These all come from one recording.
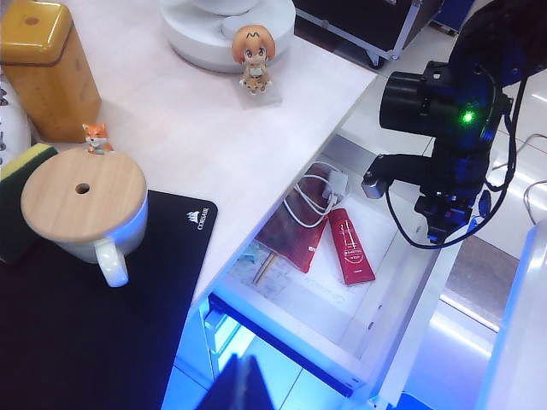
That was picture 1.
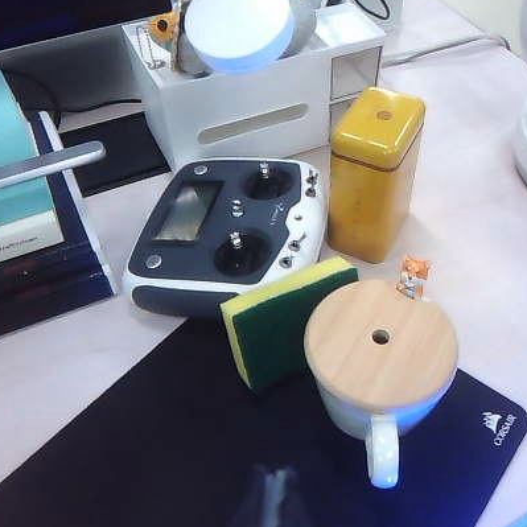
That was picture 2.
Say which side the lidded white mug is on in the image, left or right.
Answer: right
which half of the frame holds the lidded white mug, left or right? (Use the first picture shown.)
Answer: left
